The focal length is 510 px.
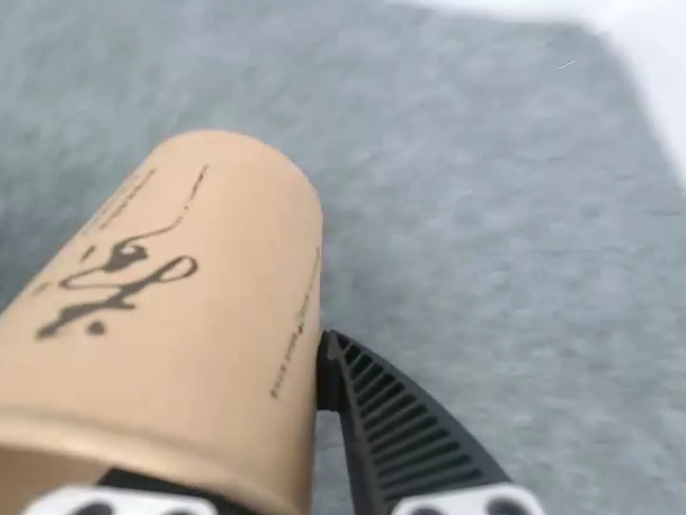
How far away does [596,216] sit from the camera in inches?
12.29

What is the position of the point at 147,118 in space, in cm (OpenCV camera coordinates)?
(-9.5, -6.7, 24.7)

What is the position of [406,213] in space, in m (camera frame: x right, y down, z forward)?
(0.033, -0.023, 0.267)

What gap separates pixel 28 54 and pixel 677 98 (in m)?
0.442

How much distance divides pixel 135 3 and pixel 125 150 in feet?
0.319

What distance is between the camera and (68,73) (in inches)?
9.80

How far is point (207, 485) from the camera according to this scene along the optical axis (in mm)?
76

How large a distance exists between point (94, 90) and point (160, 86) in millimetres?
31

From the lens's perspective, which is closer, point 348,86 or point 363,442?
point 363,442

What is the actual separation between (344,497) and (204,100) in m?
0.195

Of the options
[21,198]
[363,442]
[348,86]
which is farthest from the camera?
[348,86]

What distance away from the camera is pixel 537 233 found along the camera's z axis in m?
0.292

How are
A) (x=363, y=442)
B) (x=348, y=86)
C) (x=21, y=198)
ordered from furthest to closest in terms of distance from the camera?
1. (x=348, y=86)
2. (x=21, y=198)
3. (x=363, y=442)

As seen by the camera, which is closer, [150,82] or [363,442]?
[363,442]

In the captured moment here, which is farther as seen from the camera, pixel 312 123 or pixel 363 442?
pixel 312 123

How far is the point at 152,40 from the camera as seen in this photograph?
269 millimetres

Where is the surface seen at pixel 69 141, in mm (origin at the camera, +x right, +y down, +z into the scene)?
(-125, -53, 233)

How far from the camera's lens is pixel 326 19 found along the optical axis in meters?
0.313

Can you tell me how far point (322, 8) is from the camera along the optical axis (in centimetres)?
31.6

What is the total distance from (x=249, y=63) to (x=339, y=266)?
12.7 cm

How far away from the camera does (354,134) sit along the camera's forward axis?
10.99 inches

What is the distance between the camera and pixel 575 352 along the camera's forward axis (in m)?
0.265

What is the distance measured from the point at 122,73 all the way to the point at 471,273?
20.3 cm
